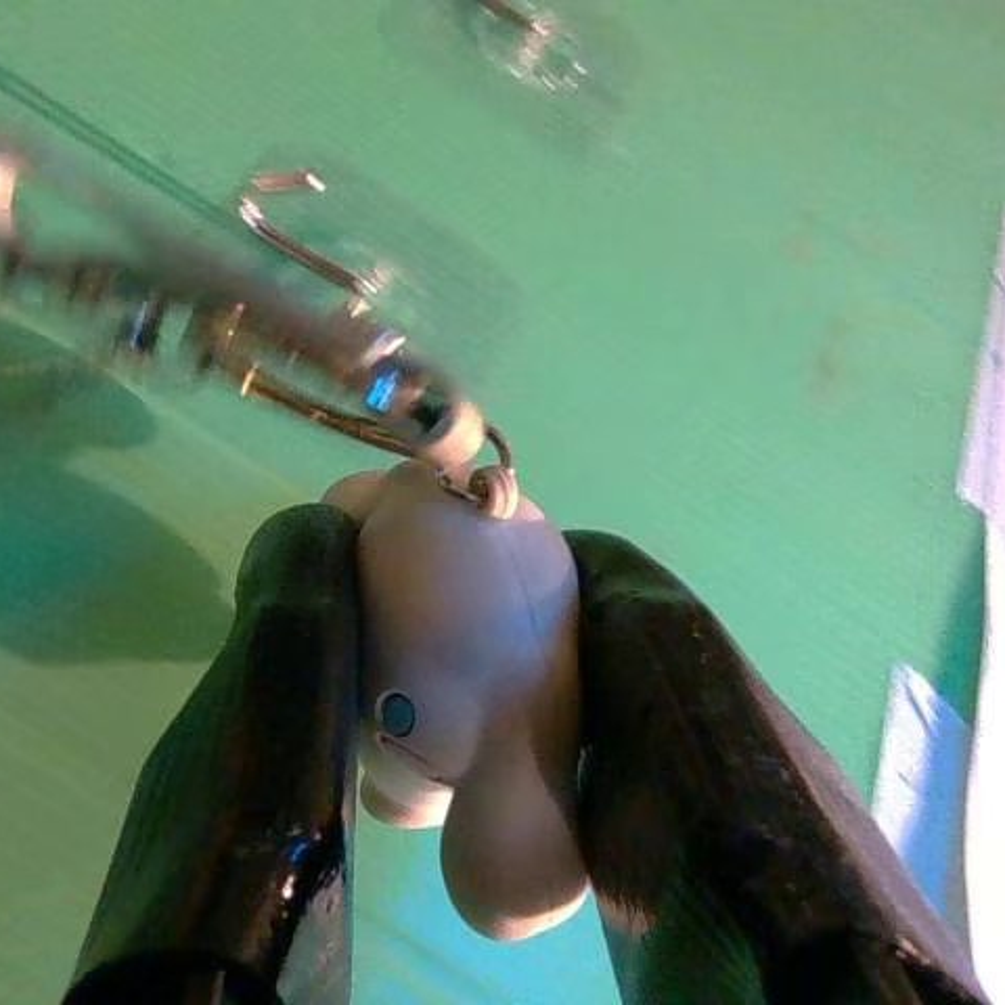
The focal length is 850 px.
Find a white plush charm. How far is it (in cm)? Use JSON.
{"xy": [467, 689], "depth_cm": 8.0}
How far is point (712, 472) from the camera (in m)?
0.17
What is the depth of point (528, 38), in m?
0.21
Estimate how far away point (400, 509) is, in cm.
8.7
